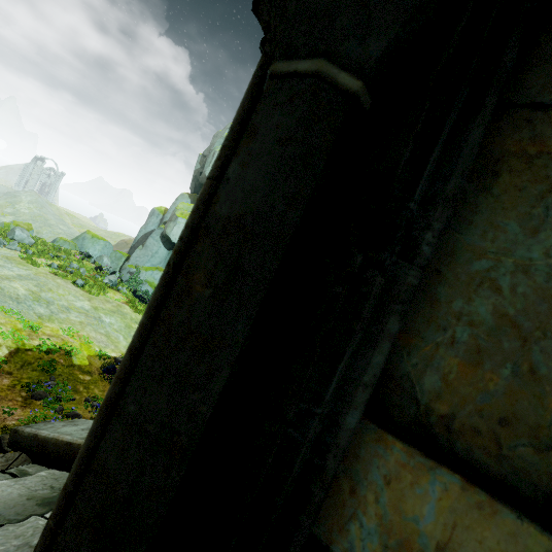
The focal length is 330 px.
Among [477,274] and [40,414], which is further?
[40,414]

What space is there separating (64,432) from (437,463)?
9.60 feet

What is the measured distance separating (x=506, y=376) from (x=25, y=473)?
3.07 m

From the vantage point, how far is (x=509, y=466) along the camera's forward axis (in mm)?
516

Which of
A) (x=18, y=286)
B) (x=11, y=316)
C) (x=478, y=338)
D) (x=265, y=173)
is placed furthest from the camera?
(x=18, y=286)

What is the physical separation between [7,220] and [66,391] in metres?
58.7

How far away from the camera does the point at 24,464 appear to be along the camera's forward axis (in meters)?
2.55

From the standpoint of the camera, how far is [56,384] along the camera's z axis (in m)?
12.1

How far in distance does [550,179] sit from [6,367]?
15.1m

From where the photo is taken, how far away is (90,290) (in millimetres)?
20719

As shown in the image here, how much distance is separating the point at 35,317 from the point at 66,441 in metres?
15.9

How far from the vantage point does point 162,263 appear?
1203 inches

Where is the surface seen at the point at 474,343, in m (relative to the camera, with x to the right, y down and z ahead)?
(0.34, 0.11, 0.57)

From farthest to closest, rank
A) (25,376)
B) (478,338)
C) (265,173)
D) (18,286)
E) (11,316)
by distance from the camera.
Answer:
1. (18,286)
2. (11,316)
3. (25,376)
4. (478,338)
5. (265,173)

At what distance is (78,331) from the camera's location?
1607 cm

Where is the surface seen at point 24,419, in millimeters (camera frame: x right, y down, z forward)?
(-7427, 4194, 9861)

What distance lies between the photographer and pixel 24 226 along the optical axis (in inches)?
1117

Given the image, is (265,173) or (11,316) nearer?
(265,173)

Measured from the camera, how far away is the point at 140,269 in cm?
2923

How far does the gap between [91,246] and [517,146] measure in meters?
34.0

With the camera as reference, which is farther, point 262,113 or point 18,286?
point 18,286

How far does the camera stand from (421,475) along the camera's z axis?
0.57 meters

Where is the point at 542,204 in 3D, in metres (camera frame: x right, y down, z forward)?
(0.45, -0.12, 0.56)
